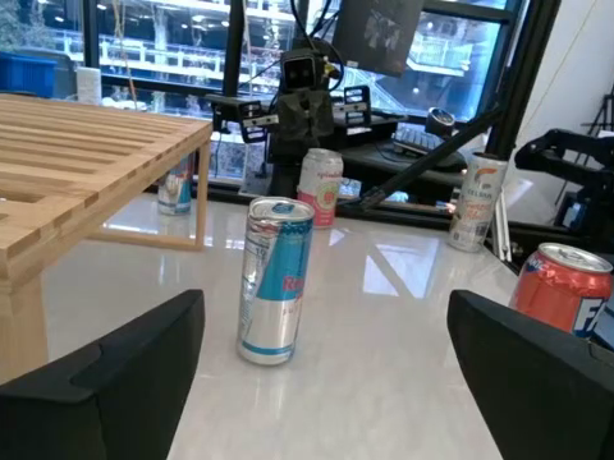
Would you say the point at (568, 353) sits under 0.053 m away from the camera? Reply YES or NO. NO
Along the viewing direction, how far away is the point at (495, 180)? The point at (495, 180) has a depth from the camera of 0.653 m.
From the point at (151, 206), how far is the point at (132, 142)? The direct distance between the point at (151, 206) and the point at (132, 142) works out to 0.374 m.
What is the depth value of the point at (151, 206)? The distance from the camera to the point at (151, 206) is 0.669 m.
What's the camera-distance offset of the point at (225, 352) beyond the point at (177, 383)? Subtracting the depth of the point at (177, 383) from that of the point at (225, 352) gives 0.272 m.
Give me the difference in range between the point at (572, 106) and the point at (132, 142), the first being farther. Along the optical axis, the point at (572, 106) is offset behind the point at (132, 142) by 3.041 m.
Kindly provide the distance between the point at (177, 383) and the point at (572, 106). The distance of the point at (177, 383) from the point at (572, 106) is about 4.024 m.
